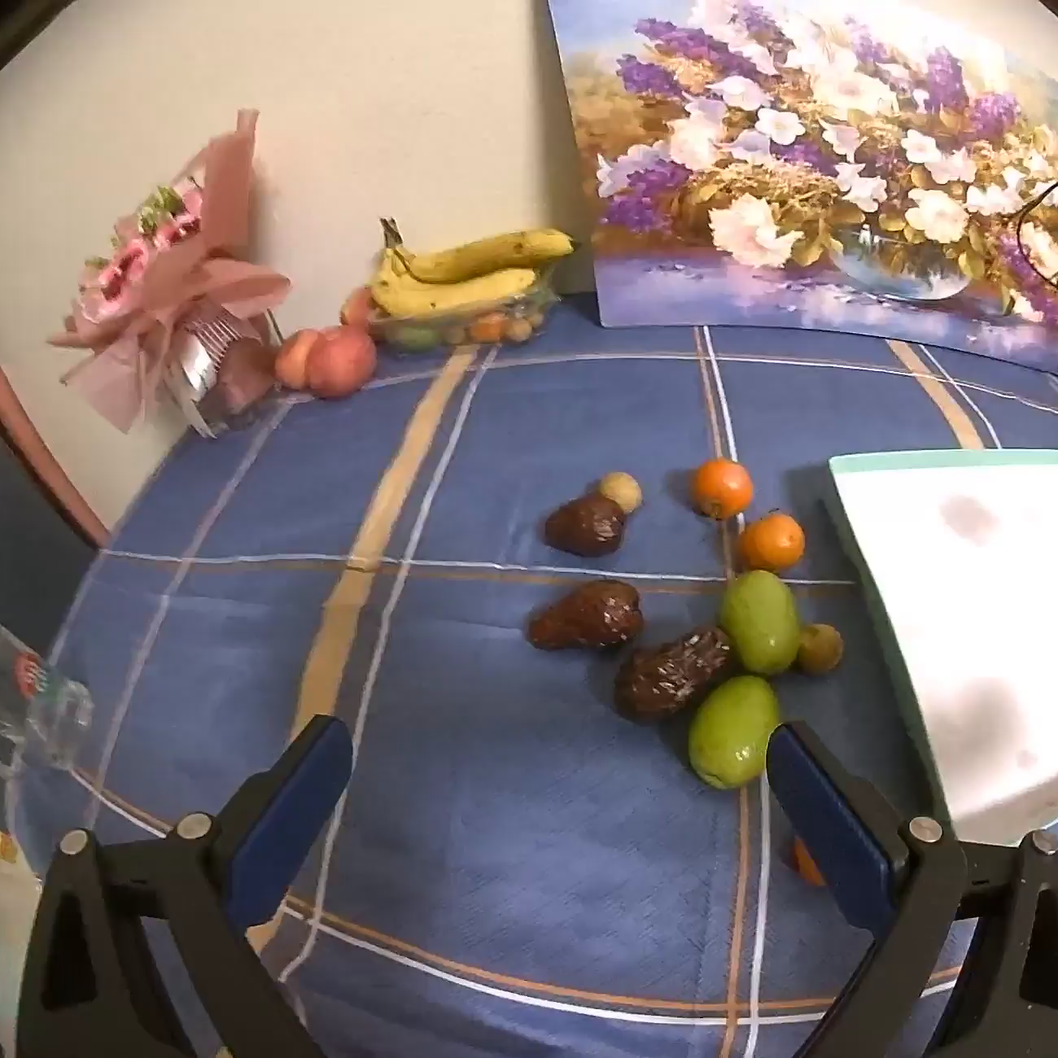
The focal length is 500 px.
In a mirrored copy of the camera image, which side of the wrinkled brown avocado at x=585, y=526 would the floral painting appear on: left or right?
Left.
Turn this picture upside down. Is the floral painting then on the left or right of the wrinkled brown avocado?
Left.
